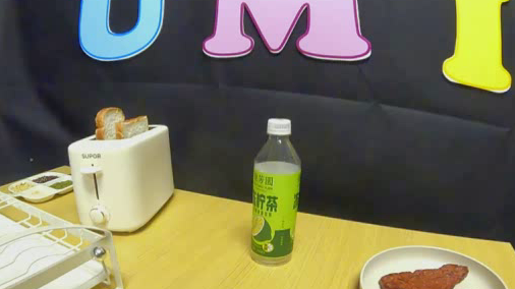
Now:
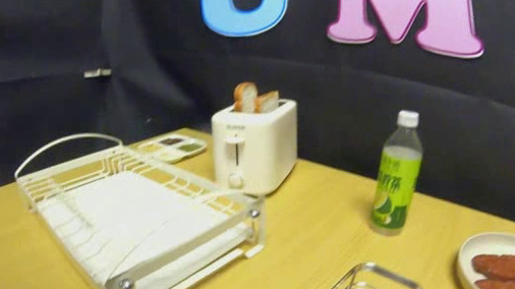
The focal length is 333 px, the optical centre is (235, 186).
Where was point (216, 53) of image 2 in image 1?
[93, 80]
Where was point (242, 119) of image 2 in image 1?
[99, 146]
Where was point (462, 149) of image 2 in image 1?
[355, 159]
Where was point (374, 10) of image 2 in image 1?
[252, 20]
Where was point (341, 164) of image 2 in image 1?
[224, 191]
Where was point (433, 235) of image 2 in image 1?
[328, 259]
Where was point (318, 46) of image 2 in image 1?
[195, 64]
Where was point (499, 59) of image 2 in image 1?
[389, 58]
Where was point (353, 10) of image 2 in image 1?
[230, 22]
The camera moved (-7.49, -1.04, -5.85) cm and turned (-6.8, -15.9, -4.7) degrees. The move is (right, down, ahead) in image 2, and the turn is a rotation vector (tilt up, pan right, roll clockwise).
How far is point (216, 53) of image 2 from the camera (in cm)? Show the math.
In image 1: (93, 80)
Lens distortion: too large to triangulate
Depth ≈ 87.6 cm
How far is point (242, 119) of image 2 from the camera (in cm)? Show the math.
In image 1: (99, 146)
Lens distortion: too large to triangulate
Depth ≈ 54.7 cm
